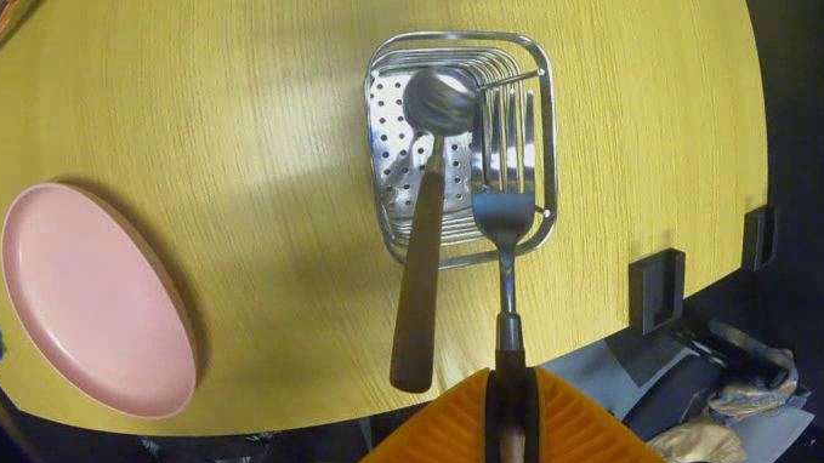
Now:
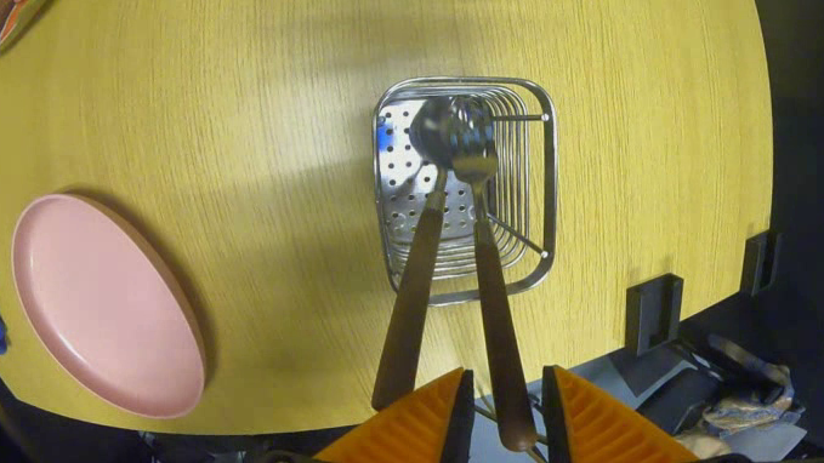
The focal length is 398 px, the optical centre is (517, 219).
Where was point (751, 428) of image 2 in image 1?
[758, 414]
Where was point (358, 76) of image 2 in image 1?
[349, 53]
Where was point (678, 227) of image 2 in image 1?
[677, 201]
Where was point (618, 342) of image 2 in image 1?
[621, 322]
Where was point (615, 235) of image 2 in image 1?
[614, 209]
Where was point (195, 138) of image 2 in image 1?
[185, 121]
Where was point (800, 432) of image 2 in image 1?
[807, 416]
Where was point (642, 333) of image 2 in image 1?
[646, 311]
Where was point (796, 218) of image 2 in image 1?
[792, 194]
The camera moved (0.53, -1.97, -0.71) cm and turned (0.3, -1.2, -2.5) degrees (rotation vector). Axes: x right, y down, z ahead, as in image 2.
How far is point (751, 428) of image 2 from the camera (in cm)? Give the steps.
In image 1: (758, 414)
Lens distortion: too large to triangulate
Depth by eye: about 79.6 cm
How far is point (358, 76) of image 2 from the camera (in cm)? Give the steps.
In image 1: (349, 53)
Lens distortion: too large to triangulate
Depth by eye: about 22.9 cm
